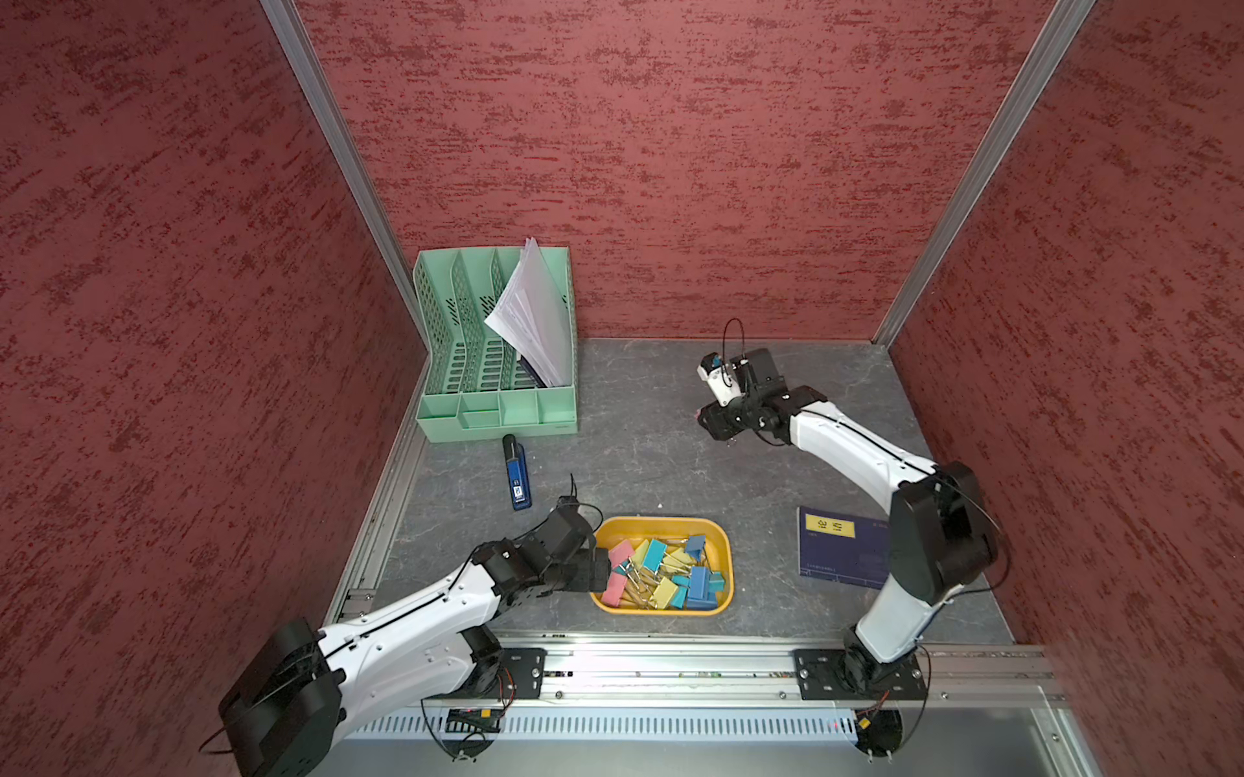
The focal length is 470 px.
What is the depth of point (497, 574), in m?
0.590
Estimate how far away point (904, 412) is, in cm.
110.6
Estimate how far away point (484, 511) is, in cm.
93.6
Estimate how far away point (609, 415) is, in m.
1.090
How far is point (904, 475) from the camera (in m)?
0.505
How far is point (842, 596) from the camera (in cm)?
84.3
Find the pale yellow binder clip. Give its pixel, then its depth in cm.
(676, 562), 84.7 cm
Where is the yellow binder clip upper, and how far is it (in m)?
(662, 595), 0.804 m
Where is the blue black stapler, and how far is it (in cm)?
(516, 457), 97.8 cm
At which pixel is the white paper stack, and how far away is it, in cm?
(532, 313), 95.6 cm
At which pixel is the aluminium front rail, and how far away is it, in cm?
(745, 674), 76.9 cm
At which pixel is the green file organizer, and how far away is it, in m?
(472, 370), 1.111 m
